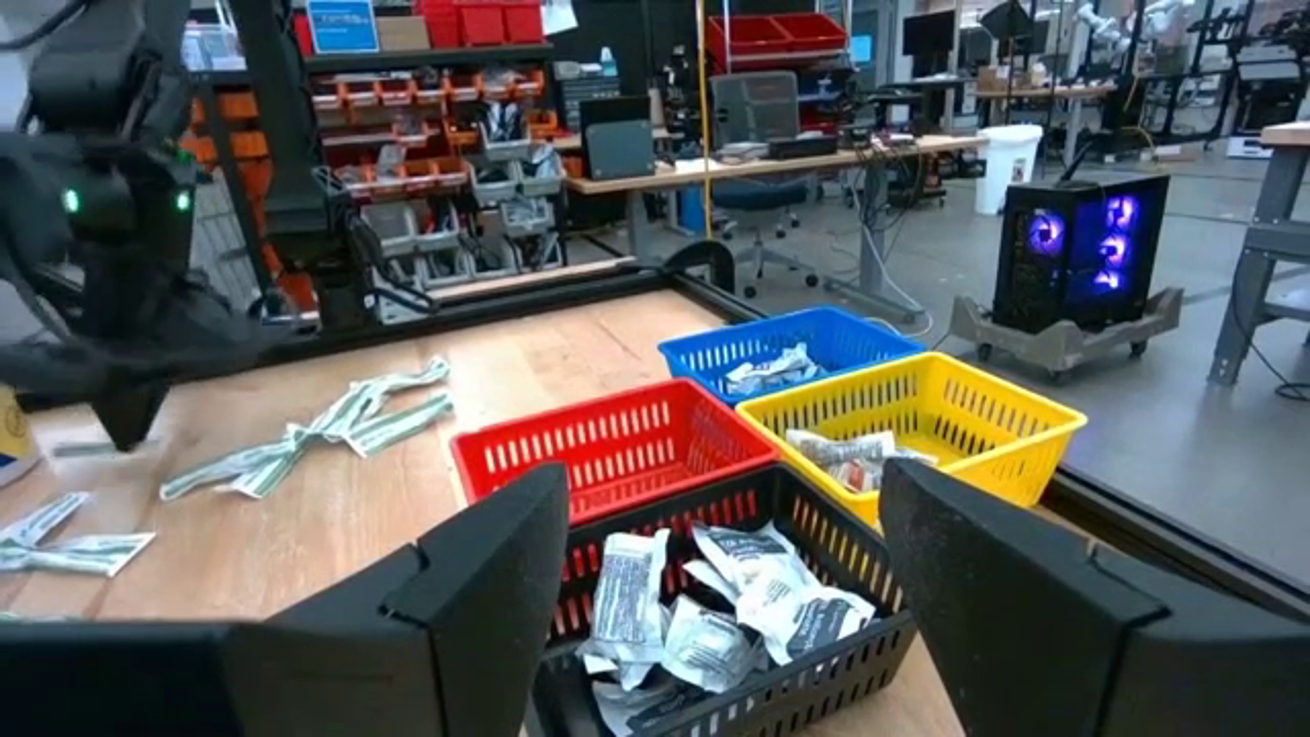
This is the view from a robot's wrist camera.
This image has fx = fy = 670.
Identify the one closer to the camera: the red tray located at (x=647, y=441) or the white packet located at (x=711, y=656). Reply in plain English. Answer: From the camera's viewpoint, the closer of the red tray located at (x=647, y=441) and the white packet located at (x=711, y=656) is the white packet.
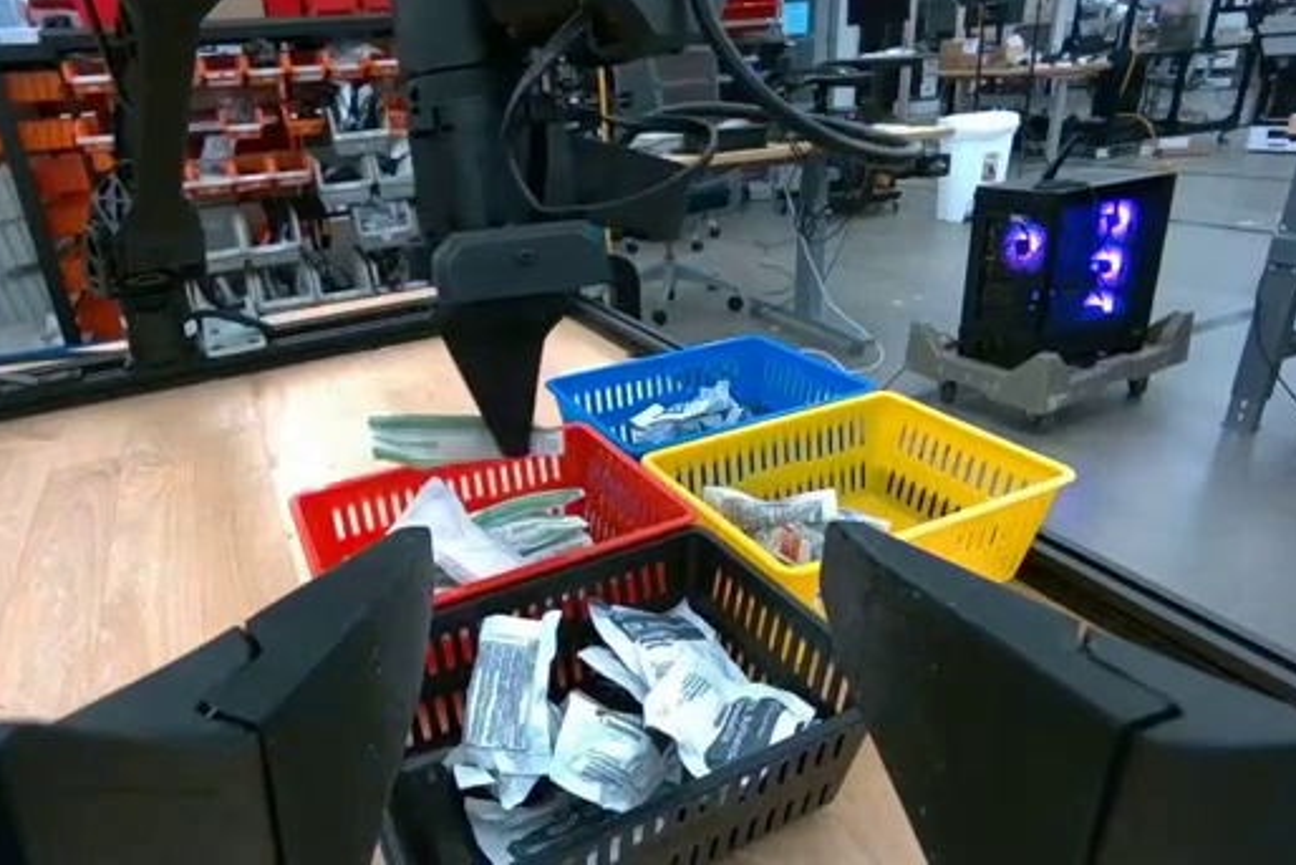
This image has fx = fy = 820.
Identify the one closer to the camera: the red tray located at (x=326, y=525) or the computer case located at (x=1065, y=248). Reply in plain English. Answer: From the camera's viewpoint, the closer of the red tray located at (x=326, y=525) and the computer case located at (x=1065, y=248) is the red tray.
